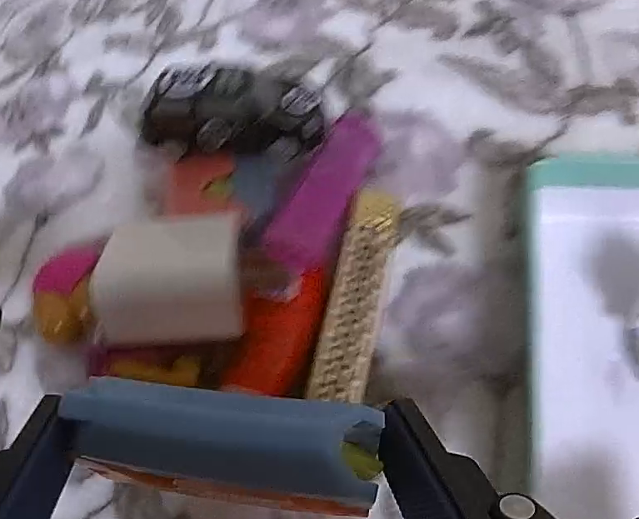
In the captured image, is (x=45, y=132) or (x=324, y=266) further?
(x=45, y=132)

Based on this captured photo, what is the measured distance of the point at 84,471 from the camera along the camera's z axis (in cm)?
16.2

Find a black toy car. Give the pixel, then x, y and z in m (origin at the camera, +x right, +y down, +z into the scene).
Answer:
(229, 108), at (-0.031, -0.055, 0.179)

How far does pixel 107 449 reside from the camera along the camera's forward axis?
0.095m

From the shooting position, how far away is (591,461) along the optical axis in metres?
0.136

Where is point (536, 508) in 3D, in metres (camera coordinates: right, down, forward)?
(0.039, 0.042, 0.075)

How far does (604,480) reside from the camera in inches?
5.20

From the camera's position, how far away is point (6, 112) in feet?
0.885

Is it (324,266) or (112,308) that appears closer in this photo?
(112,308)

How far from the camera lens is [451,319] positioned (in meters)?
0.169

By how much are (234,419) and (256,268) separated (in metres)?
0.070

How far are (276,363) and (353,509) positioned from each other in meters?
0.061

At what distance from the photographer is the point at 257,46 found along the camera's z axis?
251 mm

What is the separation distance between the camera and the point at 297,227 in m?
0.157

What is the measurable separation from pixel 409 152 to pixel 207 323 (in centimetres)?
11.0

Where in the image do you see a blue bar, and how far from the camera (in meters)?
[212,443], 0.094 meters

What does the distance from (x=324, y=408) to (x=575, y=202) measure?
12.4cm

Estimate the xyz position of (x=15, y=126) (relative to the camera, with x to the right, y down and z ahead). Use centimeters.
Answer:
(-18.1, -8.3, 26.4)

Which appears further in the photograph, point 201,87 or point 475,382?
point 201,87
